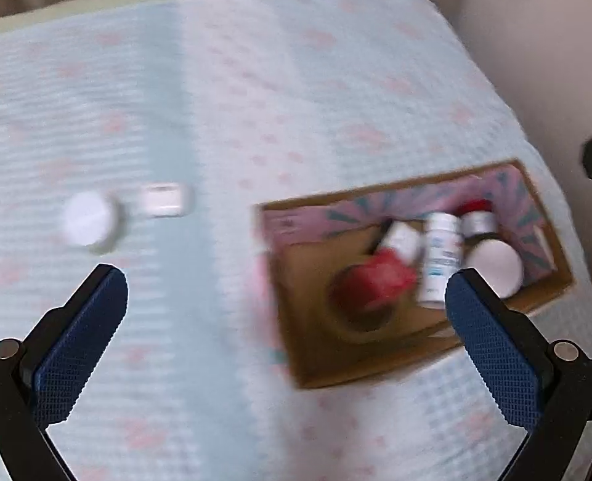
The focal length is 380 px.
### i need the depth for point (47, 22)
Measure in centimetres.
52.0 centimetres

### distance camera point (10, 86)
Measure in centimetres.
46.6 centimetres

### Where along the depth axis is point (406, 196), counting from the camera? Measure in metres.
0.380 metres

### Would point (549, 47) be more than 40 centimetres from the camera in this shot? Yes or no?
Yes

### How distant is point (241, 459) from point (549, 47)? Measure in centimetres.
80.7 centimetres

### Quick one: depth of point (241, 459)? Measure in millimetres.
340 millimetres

